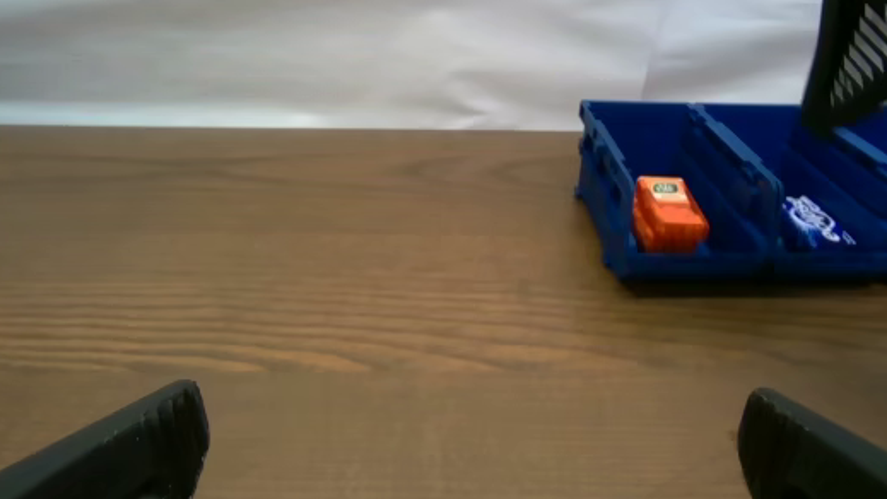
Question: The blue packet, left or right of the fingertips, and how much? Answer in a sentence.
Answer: In the left-right direction, the blue packet is displaced from the claw by 0.230 metres to the right.

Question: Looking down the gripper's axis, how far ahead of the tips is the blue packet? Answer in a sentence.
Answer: To be level with the blue packet, the gripper must still advance 0.288 metres.

